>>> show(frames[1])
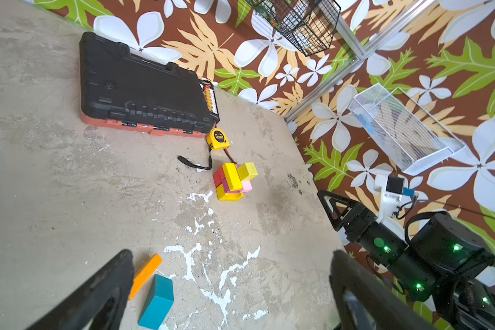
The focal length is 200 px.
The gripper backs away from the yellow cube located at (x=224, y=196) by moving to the right.
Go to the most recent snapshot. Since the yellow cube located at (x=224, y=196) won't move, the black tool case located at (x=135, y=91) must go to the right in the image to meet it.
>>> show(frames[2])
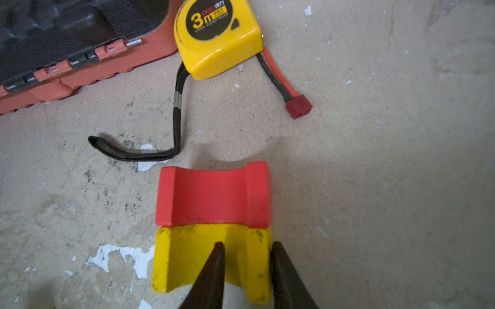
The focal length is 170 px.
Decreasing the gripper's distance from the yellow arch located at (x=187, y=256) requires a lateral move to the left.
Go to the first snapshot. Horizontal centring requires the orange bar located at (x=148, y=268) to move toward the right.
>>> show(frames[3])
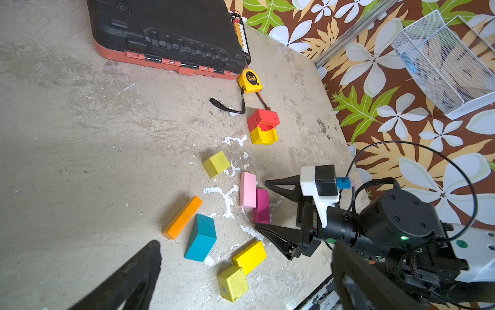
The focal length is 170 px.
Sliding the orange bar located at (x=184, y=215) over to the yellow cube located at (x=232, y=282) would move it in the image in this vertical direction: down.
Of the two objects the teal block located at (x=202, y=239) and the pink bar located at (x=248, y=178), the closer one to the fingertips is the teal block.
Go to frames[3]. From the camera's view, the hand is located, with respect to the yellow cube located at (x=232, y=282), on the right.
